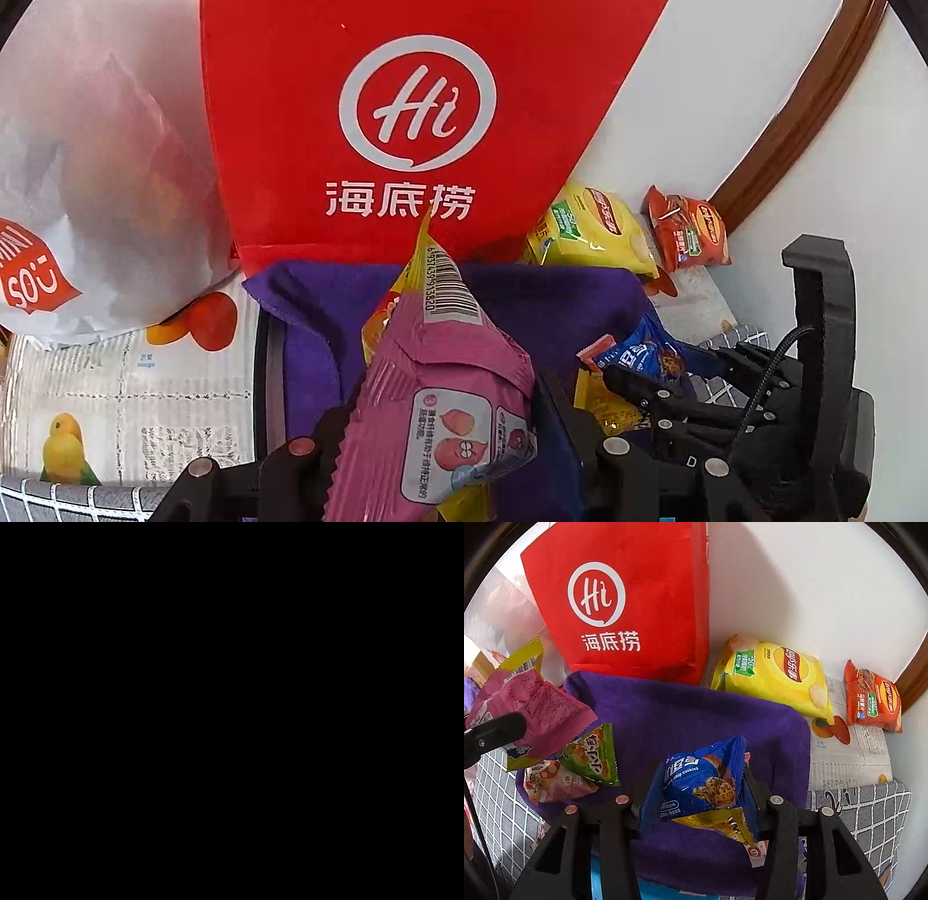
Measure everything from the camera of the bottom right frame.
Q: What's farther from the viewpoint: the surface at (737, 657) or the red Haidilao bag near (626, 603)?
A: surface at (737, 657)
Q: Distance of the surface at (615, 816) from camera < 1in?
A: no
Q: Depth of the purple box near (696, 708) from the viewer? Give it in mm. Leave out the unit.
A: 223
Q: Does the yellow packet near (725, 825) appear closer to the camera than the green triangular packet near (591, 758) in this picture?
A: yes
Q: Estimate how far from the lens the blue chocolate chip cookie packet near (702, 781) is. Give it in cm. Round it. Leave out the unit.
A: 10
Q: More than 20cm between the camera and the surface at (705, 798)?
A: no
